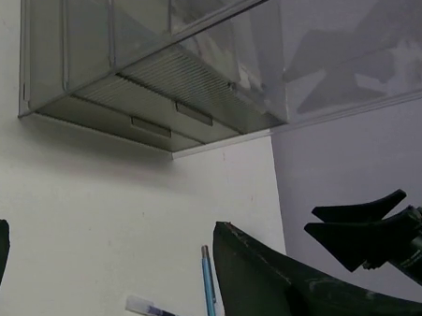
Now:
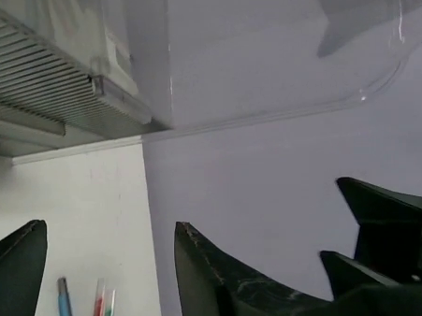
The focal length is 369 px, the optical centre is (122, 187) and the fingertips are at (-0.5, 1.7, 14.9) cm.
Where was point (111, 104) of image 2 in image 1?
[240, 98]
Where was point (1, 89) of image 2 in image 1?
[183, 94]
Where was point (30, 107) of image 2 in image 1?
[195, 106]
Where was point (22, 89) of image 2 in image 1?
[193, 93]
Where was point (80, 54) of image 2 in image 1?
[223, 72]
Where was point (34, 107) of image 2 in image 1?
[197, 106]
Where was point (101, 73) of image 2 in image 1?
[235, 81]
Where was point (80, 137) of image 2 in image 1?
[221, 130]
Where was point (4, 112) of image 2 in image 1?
[182, 109]
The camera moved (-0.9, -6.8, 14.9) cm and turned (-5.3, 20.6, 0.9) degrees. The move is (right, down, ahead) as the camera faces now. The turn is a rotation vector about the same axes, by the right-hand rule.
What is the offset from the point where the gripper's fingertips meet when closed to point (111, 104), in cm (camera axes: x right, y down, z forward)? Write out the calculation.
Same point in image 1: (240, 98)
Lens distortion: small
Corrected for the turn = (240, 98) rotated by (5.3, -20.6, -0.9) degrees = (103, 65)
Parallax in y = 65 - 104 = -39 px
Pixels from centre = 65 - 187 = -122 px
Depth = (focal length * move down - pixels from centre * move ahead) / parallax = (369 * (-6.8) - (-122) * 14.9) / (-39) = (-2509.2 - (-1817.8)) / (-39) = -691.4 / (-39) = 17.7 cm
Right of the camera = (x - centre x) * depth / focal length = (111 - 122) * 17.7 / 369 = -0.5 cm
Down from the camera = (y - centre y) * depth / focal length = (104 - 187) * 17.7 / 369 = -4.0 cm
From the fingertips = (right, down, depth) - fingertips = (-0.5, -4.0, 17.7) - (-0.5, 1.7, 14.9) = (0.0, -5.7, 2.8) cm
Between the fingers? no
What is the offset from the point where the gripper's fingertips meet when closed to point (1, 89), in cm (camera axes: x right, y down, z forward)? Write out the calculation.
Same point in image 1: (183, 94)
Lens distortion: small
Corrected for the turn = (183, 94) rotated by (5.3, -20.6, -0.9) degrees = (47, 56)
Parallax in x = 47 - 1 = 46 px
Pixels from centre = 47 - 122 = -75 px
Depth = (focal length * move right - pixels from centre * move ahead) / parallax = (369 * (-0.9) - (-75) * 14.9) / 46 = (-332.1 - (-1117.5)) / 46 = 785.4 / 46 = 17.1 cm
Right of the camera = (x - centre x) * depth / focal length = (1 - 122) * 17.1 / 369 = -5.6 cm
Down from the camera = (y - centre y) * depth / focal length = (89 - 187) * 17.1 / 369 = -4.5 cm
From the fingertips = (right, down, depth) - fingertips = (-5.6, -4.5, 17.1) - (-0.5, 1.7, 14.9) = (-5.1, -6.2, 2.2) cm
Between the fingers? no
